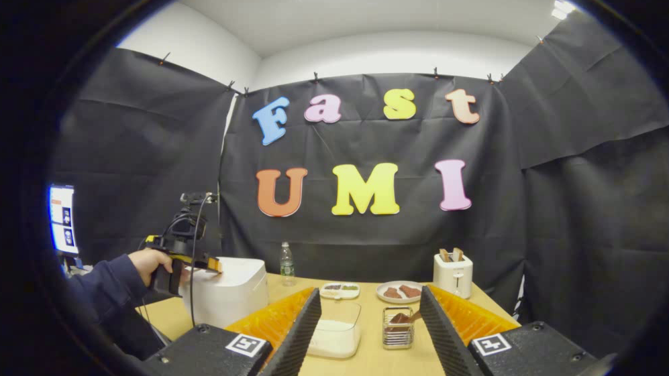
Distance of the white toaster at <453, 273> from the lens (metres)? 0.600 m
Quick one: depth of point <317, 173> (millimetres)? 1196 mm
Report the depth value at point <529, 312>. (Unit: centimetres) 59.5 cm
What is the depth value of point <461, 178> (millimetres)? 991 mm
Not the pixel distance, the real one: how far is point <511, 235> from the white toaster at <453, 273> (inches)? 23.5 in
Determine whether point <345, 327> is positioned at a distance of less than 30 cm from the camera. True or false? false
